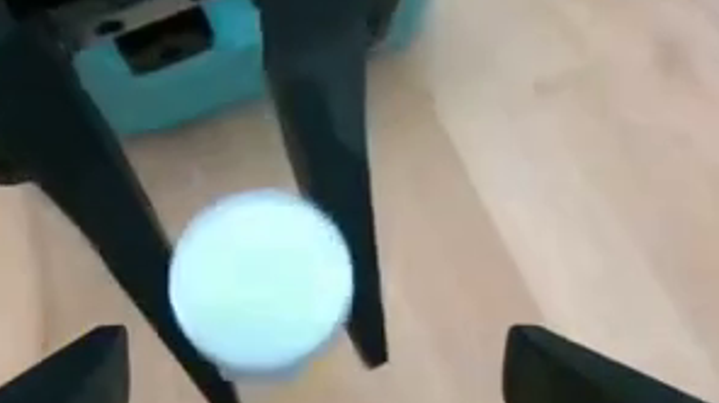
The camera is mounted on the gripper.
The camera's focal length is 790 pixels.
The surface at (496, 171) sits 0.357 metres from the camera.
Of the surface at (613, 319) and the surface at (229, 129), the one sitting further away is the surface at (229, 129).
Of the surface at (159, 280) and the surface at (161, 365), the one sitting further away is the surface at (161, 365).
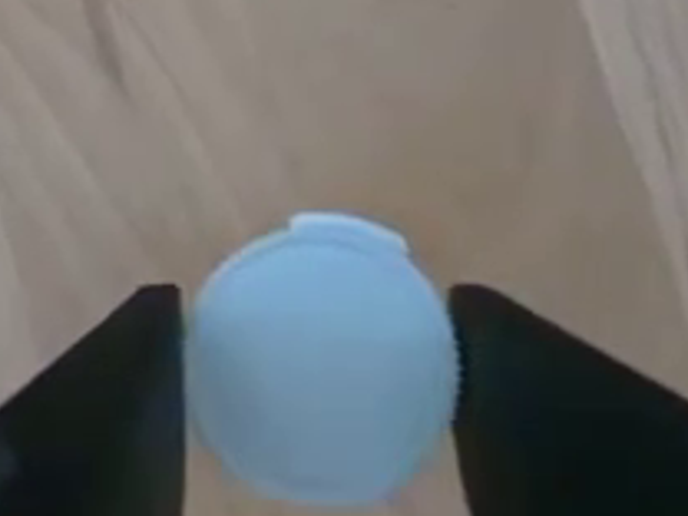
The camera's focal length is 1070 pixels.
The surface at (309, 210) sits 0.164 metres from the camera.
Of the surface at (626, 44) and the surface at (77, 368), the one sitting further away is the surface at (626, 44).
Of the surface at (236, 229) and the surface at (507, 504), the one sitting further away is the surface at (236, 229).
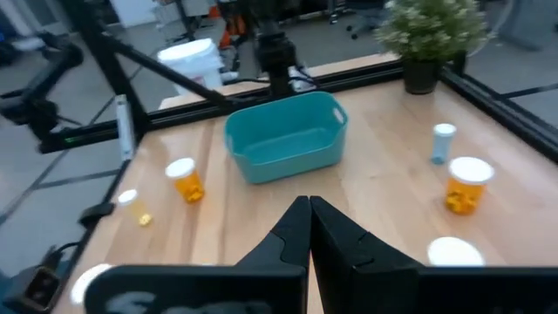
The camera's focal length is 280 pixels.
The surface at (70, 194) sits 1.965 metres from the camera.
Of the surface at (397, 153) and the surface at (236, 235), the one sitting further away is the surface at (397, 153).
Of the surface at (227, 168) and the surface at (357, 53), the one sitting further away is the surface at (357, 53).
